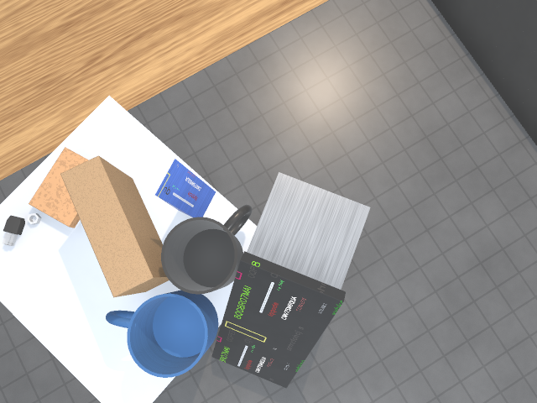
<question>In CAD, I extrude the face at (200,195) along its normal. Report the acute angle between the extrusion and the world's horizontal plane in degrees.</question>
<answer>16</answer>
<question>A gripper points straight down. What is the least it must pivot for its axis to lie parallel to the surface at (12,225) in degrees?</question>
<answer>90</answer>
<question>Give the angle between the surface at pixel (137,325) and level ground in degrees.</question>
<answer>90</answer>
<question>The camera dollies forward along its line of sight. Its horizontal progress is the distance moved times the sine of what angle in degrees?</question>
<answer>9</answer>
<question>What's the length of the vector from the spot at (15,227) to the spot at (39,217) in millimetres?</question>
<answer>28</answer>
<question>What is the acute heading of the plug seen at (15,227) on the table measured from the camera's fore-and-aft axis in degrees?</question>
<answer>15</answer>
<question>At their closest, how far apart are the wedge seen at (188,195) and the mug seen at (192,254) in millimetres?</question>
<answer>10</answer>
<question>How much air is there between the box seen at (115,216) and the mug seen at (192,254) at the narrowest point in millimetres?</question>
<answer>10</answer>
